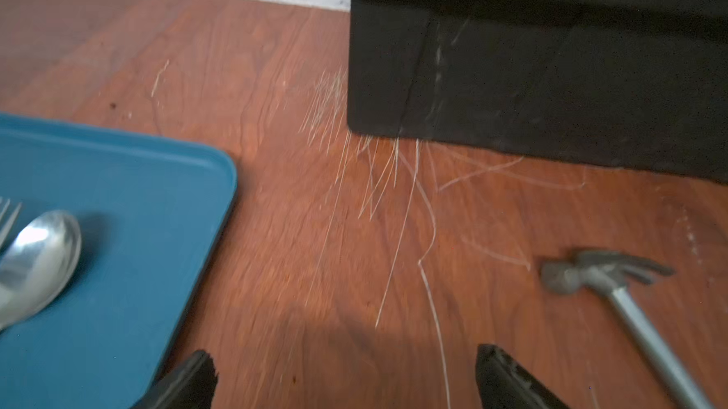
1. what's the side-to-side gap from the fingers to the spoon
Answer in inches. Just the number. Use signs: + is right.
-6.1
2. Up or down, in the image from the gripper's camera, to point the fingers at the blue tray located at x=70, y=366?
down
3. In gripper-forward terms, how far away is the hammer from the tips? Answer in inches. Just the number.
2.3
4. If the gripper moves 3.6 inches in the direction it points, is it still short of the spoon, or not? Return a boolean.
False
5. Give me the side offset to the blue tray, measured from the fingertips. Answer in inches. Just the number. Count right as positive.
-5.0
